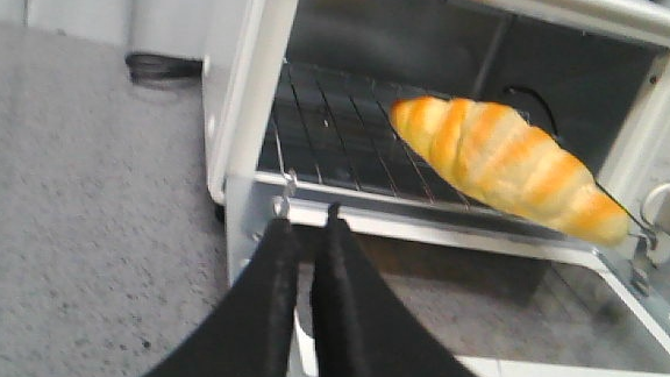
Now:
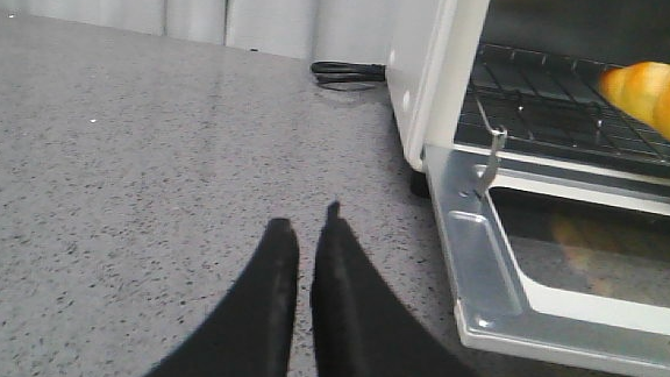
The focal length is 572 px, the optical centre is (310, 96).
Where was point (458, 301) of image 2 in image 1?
hidden
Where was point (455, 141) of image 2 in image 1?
[258, 168]
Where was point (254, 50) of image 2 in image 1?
[60, 33]
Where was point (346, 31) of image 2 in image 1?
[167, 17]
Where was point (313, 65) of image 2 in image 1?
[128, 58]
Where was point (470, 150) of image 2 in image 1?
[271, 180]
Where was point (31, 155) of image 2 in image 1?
out of view
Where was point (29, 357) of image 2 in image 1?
out of view
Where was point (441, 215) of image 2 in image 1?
[227, 267]
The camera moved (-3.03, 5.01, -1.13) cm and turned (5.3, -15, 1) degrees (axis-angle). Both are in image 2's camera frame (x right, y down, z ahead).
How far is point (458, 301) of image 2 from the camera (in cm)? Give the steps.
In image 1: hidden, so can't triangulate
Depth by eye ≈ 22.7 cm
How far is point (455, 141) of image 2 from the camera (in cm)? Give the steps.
In image 1: (258, 168)
Lens distortion: small
Without the rotation = (258, 168) rotated by (-5.3, 15, -1) degrees = (411, 224)
Disparity in y = 224 - 141 = 83 px
Pixels from centre = 224 - 96 = 128 px
Depth = (focal length × move down - pixels from centre × move ahead) / disparity = (572 × 5.01 - 128 × (-1.13)) / 83 = (2865.72 - (-144.64)) / 83 = 3010.36 / 83 = 36.3 cm
